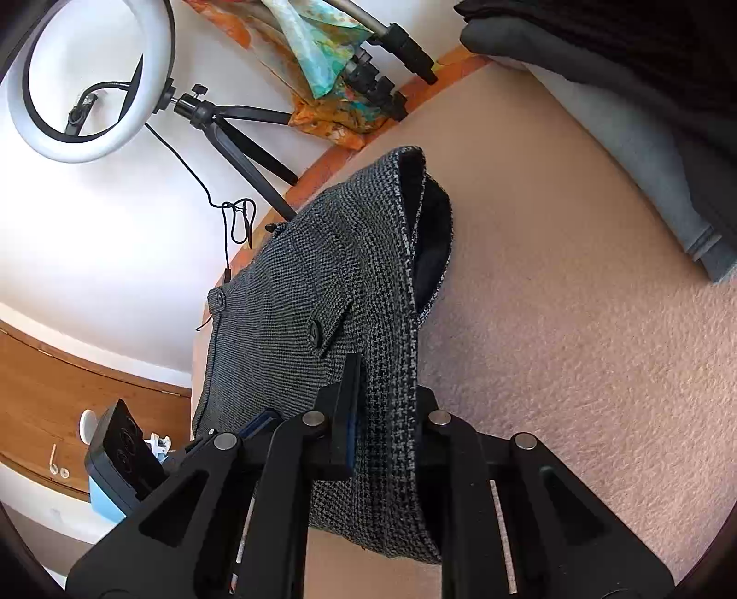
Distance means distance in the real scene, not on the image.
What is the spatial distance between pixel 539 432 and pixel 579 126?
0.496 feet

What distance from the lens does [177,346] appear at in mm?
1024

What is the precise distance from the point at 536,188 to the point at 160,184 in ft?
1.54

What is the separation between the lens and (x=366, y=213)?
13.5 cm

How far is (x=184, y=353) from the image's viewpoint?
1.11 meters

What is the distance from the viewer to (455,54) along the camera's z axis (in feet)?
0.67

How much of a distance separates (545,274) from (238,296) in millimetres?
303

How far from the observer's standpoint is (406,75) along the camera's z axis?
0.23m

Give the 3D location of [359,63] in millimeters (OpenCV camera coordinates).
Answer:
(-9, -183, 175)

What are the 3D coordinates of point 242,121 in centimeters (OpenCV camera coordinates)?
(-14.6, -19.5, 26.0)

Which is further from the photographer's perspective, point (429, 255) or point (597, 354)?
point (429, 255)

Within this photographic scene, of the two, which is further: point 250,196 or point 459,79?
point 250,196

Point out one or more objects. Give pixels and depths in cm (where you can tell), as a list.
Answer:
- ring light (88,79)
- pinkish bed cover (576,322): 9.0 cm

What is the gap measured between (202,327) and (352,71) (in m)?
0.60

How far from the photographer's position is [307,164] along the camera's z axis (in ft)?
1.14

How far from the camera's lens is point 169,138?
26.6cm

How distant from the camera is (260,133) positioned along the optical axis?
0.29 m

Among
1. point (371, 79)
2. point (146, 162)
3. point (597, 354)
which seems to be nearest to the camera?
point (597, 354)
